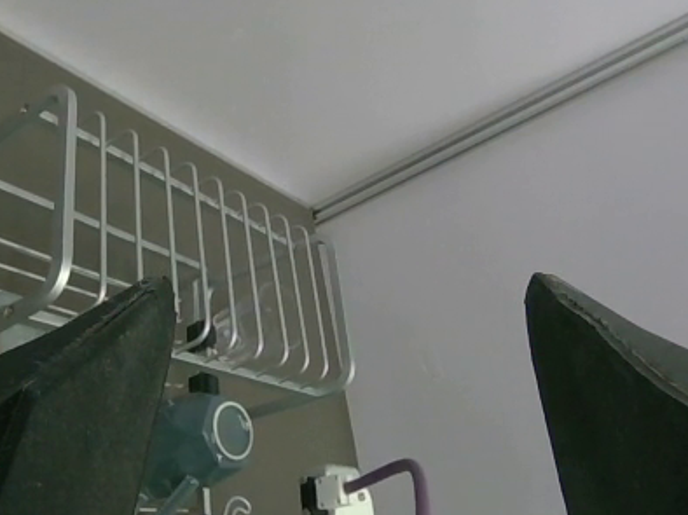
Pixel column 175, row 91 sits 914mm from the camera.
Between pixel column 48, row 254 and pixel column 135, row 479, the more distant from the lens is pixel column 48, row 254.
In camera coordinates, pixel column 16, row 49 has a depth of 748mm.
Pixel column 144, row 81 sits 883mm from the camera.
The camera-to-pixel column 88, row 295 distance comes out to 688mm.
